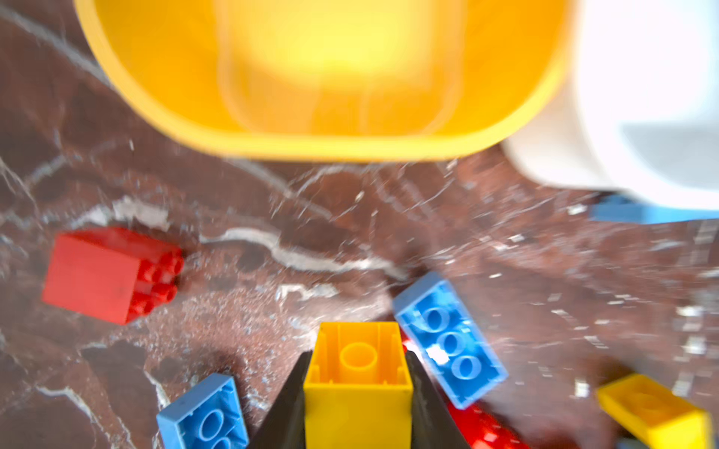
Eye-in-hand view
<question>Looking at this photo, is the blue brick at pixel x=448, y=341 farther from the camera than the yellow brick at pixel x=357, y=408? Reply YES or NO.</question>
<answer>YES</answer>
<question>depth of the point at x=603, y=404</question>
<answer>16.9 centimeters</answer>
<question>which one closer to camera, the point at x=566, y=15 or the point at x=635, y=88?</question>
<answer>The point at x=566, y=15</answer>
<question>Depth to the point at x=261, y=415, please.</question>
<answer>16.0 centimeters</answer>
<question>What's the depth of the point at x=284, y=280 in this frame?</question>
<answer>15.4 centimeters</answer>
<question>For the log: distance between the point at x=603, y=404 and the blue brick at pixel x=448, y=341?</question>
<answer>12.9 centimeters</answer>
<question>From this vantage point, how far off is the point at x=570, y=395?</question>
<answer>17.1 centimeters</answer>
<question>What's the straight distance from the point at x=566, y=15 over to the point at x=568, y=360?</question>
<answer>18.7 centimeters</answer>
